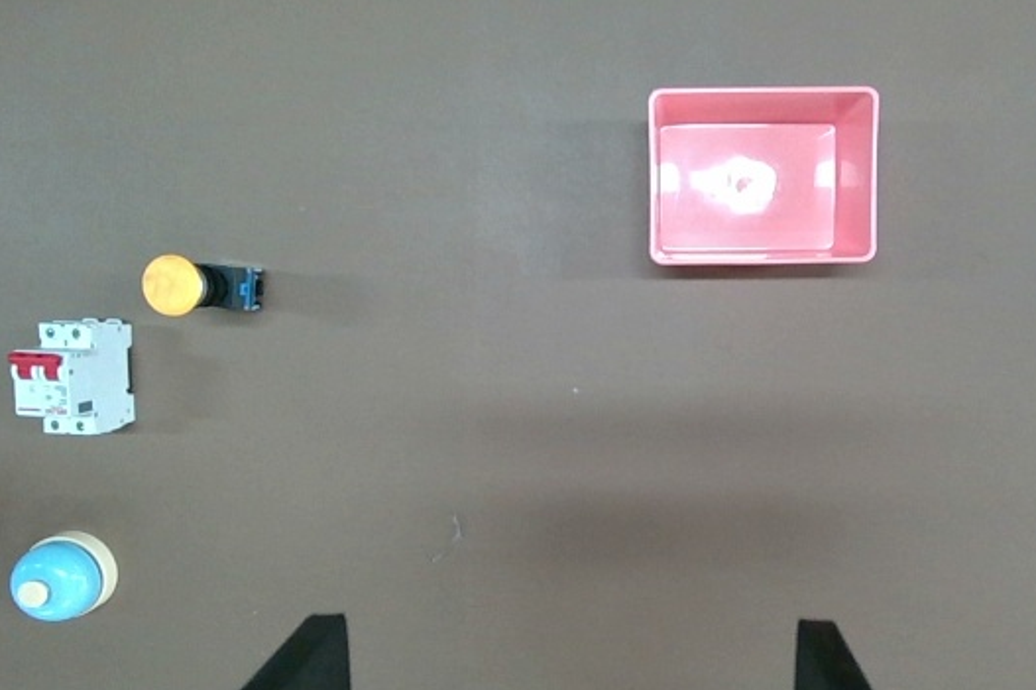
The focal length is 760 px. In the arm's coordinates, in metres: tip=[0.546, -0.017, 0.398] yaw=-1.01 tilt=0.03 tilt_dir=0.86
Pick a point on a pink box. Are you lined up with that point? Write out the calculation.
Pink box: pixel (763, 172)
Where the gripper would land: (615, 396)
Offset right in the image ≈ 0.108 m
Offset up in the image ≈ 0.162 m
Image right, in the arm's axes = (cos(yaw), sin(yaw)) = (cos(-1.01), sin(-1.01)) = (0.532, -0.847)
Image up, in the arm's axes = (-sin(yaw), cos(yaw)) = (0.847, 0.532)
Move = offset right × image right + offset up × image up = 0.108 × (0.532, -0.847) + 0.162 × (0.847, 0.532) = (0.195, -0.005) m
Goal = tip + move = (0.546, -0.017) + (0.195, -0.005) = (0.741, -0.022) m
Distance to move = √(0.195² + (-0.005)²) = 0.195 m
Lined up (within 0.02 m)? 0.195 ≥ 0.02, so no
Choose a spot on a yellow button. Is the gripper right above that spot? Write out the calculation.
Yellow button: pixel (173, 282)
Where the gripper would land: (615, 396)
Offset right in the image ≈ -0.276 m
Offset up in the image ≈ 0.086 m
Image right, in the arm's axes = (cos(yaw), sin(yaw)) = (cos(-1.01), sin(-1.01)) = (0.532, -0.847)
Image up, in the arm's axes = (-sin(yaw), cos(yaw)) = (0.847, 0.532)
Move = offset right × image right + offset up × image up = -0.276 × (0.532, -0.847) + 0.086 × (0.847, 0.532) = (-0.074, 0.280) m
Goal = tip + move = (0.546, -0.017) + (-0.074, 0.280) = (0.472, 0.263) m
Distance to move = √((-0.074)² + 0.280²) = 0.290 m
Lined up (within 0.02 m)? 0.290 ≥ 0.02, so no
